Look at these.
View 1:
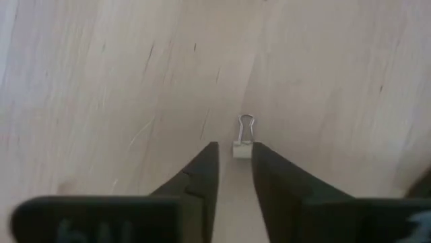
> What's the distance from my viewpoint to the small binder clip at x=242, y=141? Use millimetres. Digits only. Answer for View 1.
126
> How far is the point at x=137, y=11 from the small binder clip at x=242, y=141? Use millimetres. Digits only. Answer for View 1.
95
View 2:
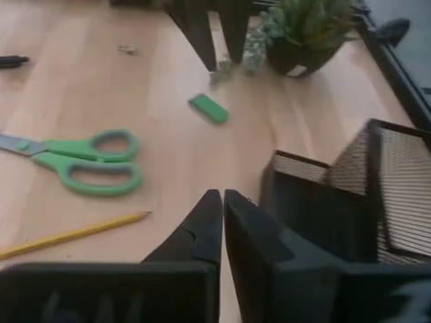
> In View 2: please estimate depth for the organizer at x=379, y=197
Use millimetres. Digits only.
195
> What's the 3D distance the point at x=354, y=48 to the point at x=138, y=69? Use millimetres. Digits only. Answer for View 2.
338
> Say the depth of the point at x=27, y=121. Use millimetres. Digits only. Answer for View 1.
132
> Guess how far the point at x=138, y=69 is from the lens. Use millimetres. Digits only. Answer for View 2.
360
